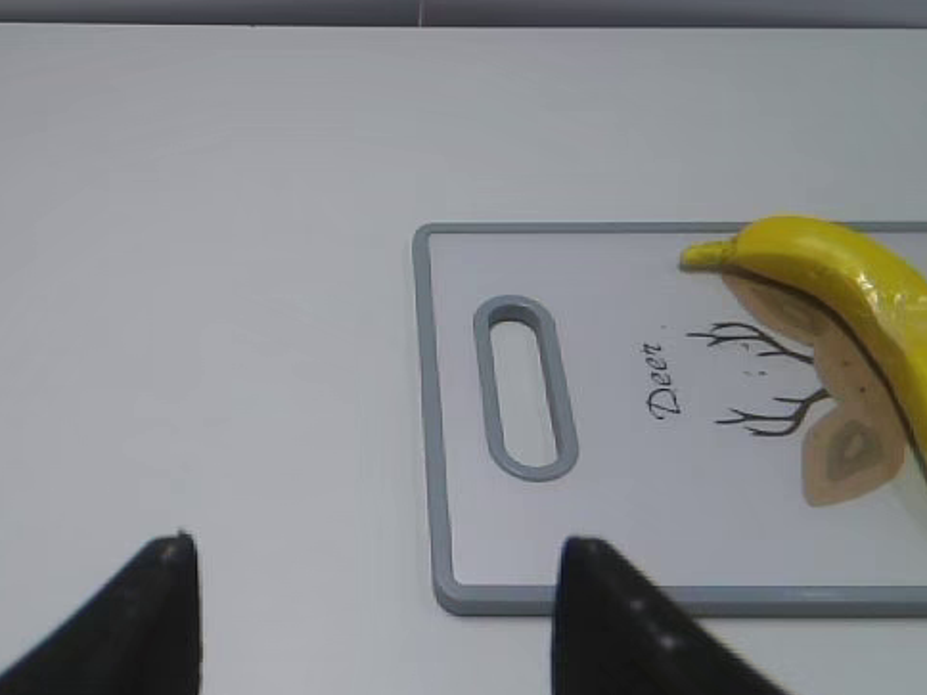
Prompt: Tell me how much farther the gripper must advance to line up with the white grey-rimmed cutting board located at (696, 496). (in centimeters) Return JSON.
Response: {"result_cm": 25.9}

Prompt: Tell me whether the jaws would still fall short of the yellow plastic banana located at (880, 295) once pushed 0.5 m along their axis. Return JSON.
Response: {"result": false}

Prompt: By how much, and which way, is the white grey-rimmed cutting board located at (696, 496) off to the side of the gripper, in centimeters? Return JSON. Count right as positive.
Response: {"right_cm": 14.1}

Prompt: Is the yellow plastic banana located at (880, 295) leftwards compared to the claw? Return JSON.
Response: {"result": false}

